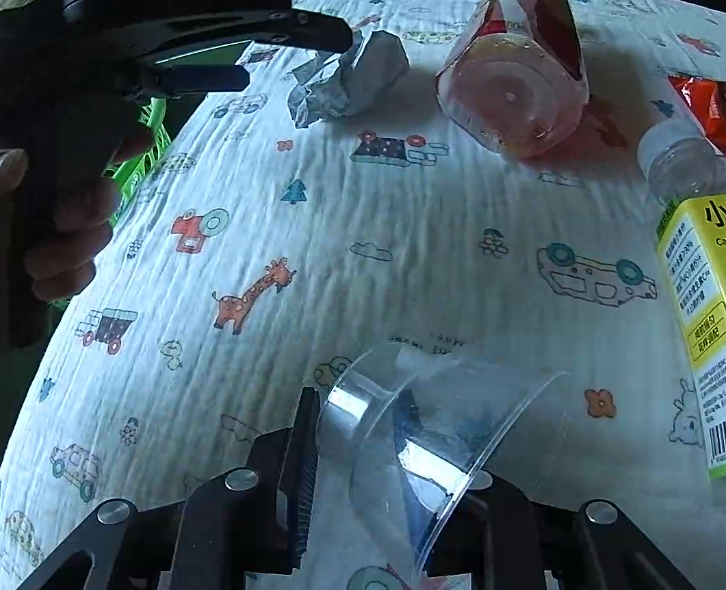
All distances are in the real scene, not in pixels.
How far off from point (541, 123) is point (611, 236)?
6.2 cm

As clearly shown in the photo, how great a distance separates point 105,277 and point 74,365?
6.5 centimetres

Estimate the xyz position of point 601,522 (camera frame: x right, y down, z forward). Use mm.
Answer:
(43, 41, 59)

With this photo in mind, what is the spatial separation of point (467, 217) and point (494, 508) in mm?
152

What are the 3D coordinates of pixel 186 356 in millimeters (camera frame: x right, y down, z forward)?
(-89, 31, 199)

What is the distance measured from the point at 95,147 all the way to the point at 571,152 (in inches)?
9.02

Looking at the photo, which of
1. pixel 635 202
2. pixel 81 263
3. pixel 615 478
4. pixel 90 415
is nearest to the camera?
pixel 615 478

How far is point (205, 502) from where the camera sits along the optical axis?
0.068 meters

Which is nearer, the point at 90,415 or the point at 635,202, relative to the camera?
the point at 635,202

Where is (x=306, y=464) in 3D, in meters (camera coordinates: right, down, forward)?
(-0.012, 0.037, 0.087)

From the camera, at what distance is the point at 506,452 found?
0.128 m

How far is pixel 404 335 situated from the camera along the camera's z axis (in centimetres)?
17.5

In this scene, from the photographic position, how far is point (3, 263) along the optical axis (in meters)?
0.117

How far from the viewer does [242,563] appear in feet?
0.208

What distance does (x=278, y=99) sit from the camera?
11.67 inches

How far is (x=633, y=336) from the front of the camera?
0.146 meters

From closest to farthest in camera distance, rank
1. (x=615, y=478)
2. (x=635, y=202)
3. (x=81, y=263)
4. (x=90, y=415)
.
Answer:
(x=615, y=478) < (x=81, y=263) < (x=635, y=202) < (x=90, y=415)

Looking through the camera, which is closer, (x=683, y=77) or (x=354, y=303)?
(x=354, y=303)

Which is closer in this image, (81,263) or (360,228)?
(81,263)

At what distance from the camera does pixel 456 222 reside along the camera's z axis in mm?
196

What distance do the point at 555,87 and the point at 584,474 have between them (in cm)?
15.9

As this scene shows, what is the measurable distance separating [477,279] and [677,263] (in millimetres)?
88

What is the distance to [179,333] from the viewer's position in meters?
0.207
